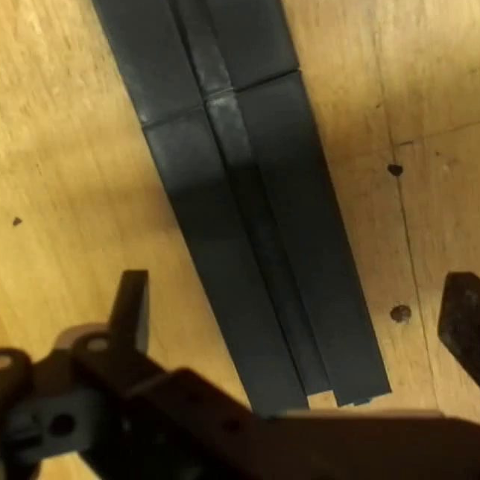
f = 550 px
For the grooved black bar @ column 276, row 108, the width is 3 centimeters.
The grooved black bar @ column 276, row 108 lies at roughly 22 centimeters from the camera.
